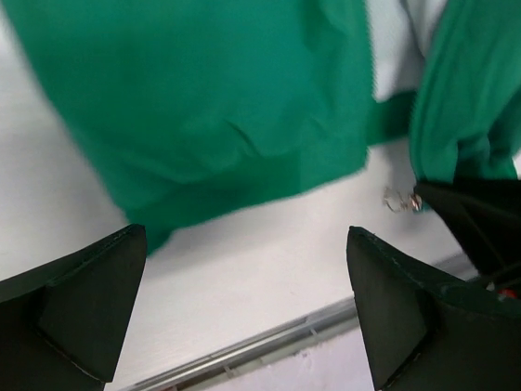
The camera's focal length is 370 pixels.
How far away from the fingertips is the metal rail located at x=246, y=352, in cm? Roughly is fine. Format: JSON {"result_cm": 23}
